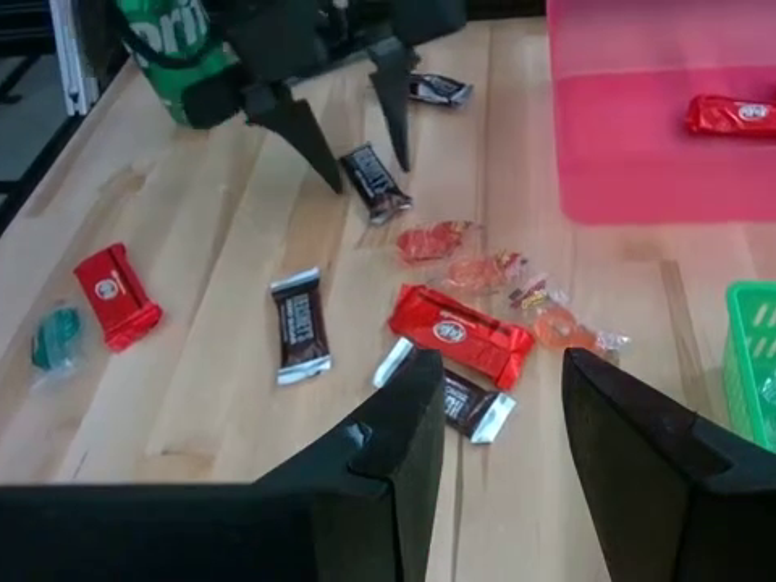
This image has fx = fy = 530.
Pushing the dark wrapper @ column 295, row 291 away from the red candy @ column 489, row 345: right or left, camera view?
Left
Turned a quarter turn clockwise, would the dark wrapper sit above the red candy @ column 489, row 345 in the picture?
Yes
